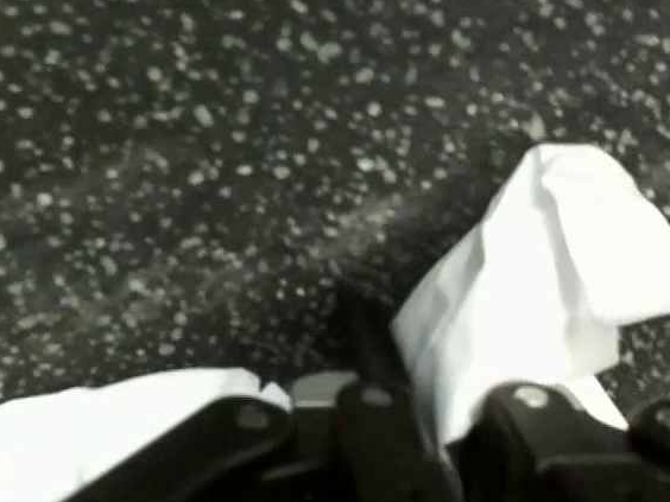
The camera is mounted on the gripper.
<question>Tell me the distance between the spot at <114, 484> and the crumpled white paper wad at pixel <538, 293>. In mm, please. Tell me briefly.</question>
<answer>The distance is about 77 mm.</answer>
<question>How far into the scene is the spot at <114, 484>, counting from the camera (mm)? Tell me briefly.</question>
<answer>The spot at <114, 484> sits about 103 mm away.</answer>
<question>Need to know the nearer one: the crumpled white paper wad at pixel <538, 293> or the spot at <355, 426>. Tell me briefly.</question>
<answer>Looks like the spot at <355, 426>.</answer>
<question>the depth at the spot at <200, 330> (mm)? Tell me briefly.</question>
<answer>I'd say 166 mm.</answer>
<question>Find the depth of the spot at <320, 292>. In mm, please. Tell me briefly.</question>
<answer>Depth: 168 mm.</answer>
